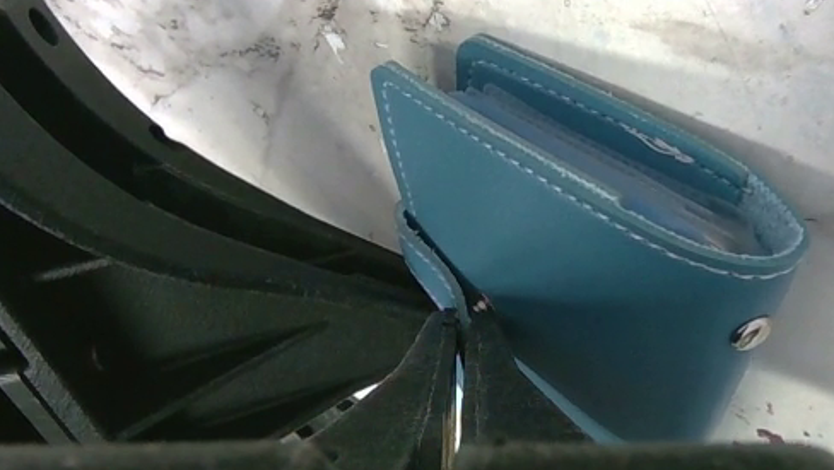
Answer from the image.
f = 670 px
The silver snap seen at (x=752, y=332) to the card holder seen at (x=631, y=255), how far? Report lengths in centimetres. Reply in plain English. The 3D distance between the silver snap seen at (x=752, y=332) and the card holder seen at (x=631, y=255) comes to 2 cm.
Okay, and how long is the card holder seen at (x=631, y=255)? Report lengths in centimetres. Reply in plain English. The estimate for the length of the card holder seen at (x=631, y=255) is 8 cm.
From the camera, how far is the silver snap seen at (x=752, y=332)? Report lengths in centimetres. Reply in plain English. In camera coordinates, the silver snap seen at (x=752, y=332) has a depth of 10 cm.
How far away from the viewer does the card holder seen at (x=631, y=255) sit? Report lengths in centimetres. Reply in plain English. The range from the camera to the card holder seen at (x=631, y=255) is 10 cm.
